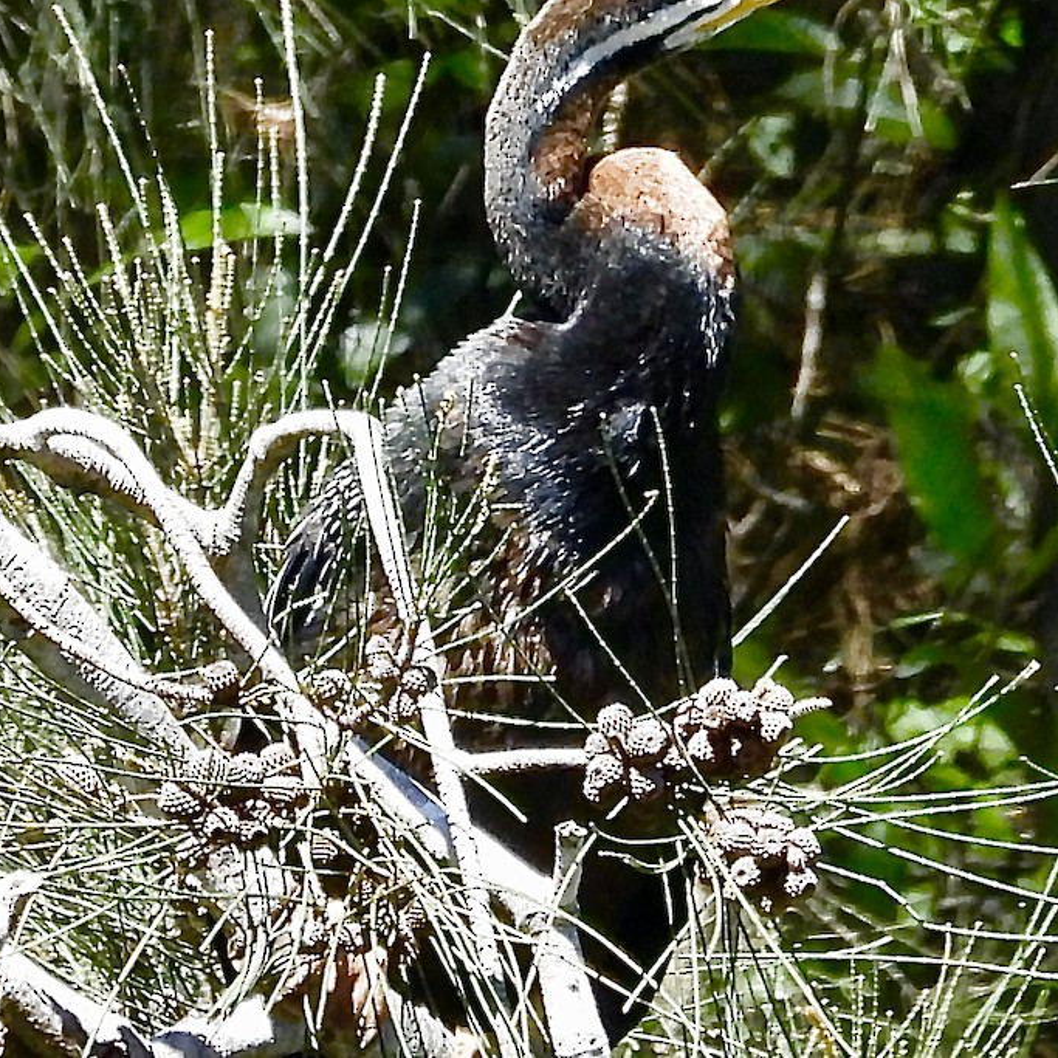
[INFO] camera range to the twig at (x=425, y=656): 970 mm
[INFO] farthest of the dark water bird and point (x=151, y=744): The dark water bird
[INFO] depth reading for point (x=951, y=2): 1595 mm
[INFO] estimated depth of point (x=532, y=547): 1244 mm
